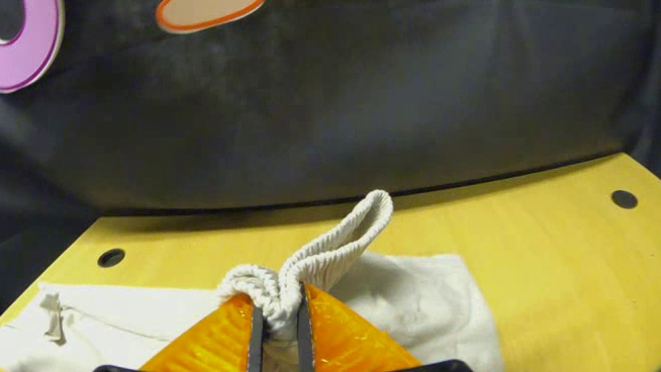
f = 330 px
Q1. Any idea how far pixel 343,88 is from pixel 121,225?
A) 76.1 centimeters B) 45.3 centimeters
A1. B)

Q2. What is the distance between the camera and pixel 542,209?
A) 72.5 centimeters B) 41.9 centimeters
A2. B)

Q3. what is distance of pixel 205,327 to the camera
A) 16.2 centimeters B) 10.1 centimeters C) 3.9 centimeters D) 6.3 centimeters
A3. B)

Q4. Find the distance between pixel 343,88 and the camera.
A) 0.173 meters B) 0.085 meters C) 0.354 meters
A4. C)

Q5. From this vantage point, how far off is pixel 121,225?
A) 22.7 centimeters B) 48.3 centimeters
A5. B)

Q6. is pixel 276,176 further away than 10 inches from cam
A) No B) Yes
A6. B)

